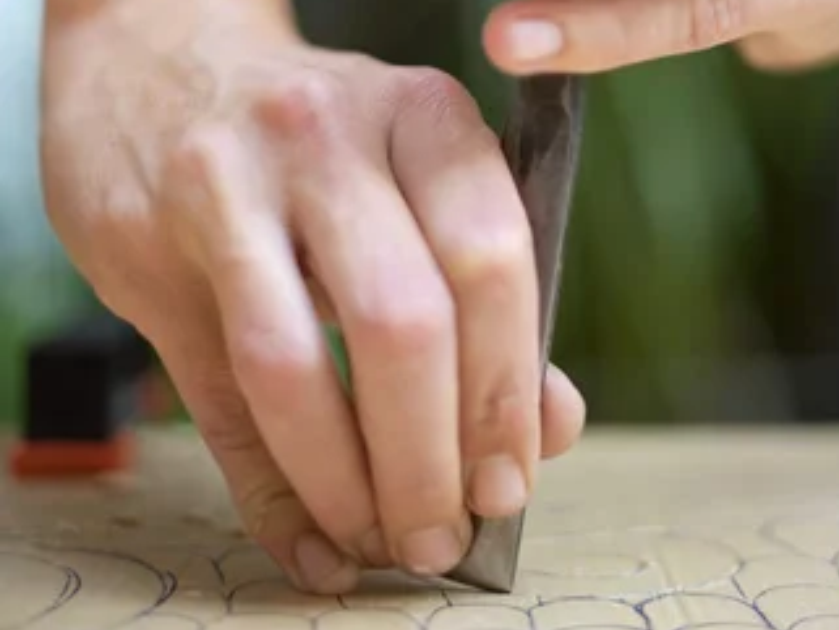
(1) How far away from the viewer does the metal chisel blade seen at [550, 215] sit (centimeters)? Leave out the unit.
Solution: 53.5
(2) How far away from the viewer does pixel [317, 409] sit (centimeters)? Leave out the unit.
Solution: 51.9
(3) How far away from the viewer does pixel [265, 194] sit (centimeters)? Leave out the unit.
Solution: 53.0
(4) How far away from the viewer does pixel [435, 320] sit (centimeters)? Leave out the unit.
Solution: 51.0
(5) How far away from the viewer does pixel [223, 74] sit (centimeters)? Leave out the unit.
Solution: 57.0
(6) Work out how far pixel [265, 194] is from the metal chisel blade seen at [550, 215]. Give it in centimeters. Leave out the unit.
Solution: 6.1
